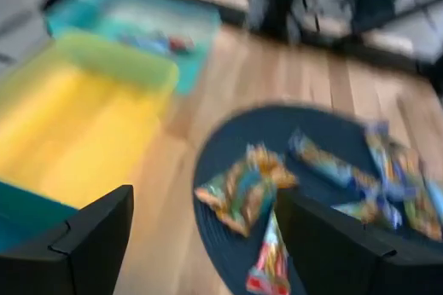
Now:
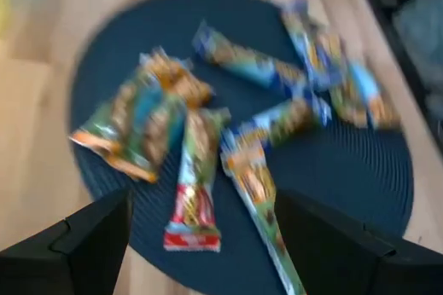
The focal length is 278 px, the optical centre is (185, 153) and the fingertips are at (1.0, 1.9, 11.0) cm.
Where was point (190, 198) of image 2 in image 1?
[270, 253]
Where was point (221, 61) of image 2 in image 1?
[307, 160]
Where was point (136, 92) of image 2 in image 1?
[242, 171]
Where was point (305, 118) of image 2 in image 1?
[374, 219]
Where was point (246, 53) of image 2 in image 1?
[328, 157]
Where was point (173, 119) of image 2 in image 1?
[266, 195]
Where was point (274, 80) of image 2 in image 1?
[350, 182]
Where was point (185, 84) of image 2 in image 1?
[278, 172]
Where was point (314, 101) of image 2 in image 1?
[386, 207]
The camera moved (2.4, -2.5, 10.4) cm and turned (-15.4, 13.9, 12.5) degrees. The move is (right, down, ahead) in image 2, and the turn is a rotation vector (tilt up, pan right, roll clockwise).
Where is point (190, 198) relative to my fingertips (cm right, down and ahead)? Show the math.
In image 1: (270, 253)
Lens distortion: small
Corrected for the turn = (270, 253) rotated by (15.4, -13.9, -12.5) degrees = (208, 160)
Shift in y = 160 − 198 = -38 px
Pixels from centre = 160 − 153 = 7 px
Depth = (focal length × move down − pixels from centre × move ahead) / shift = (278 × (-2.5) − 7 × 10.4) / (-38) = (-695 − 72.8) / (-38) = -767.8 / (-38) = 20.2 cm
Right of the camera = (x − centre x) × depth / focal length = (190 − 185) × 20.2 / 278 = 0.4 cm
Down from the camera = (y − centre y) × depth / focal length = (198 − 153) × 20.2 / 278 = 3.3 cm
From the fingertips = (right, down, depth) − fingertips = (0.4, 3.3, 20.2) − (1.0, 1.9, 11.0) = (-0.6, 1.4, 9.2) cm
Between the fingers? no
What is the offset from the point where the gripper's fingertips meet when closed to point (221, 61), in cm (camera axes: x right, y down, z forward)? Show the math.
In image 1: (307, 160)
Lens distortion: small
Corrected for the turn = (307, 160) rotated by (15.4, -13.9, -12.5) degrees = (227, 67)
Shift in x = 227 − 221 = 6 px, too small to triangulate
Estimated depth ≈ 30.2 cm
Right of the camera = (x − centre x) × depth / focal length = (221 − 185) × 30.2 / 278 = 3.9 cm
Down from the camera = (y − centre y) × depth / focal length = (61 − 153) × 30.2 / 278 = -10.0 cm
From the fingertips = (right, down, depth) − fingertips = (3.9, -10.0, 30.2) − (1.0, 1.9, 11.0) = (2.9, -11.9, 19.2) cm
Between the fingers? no
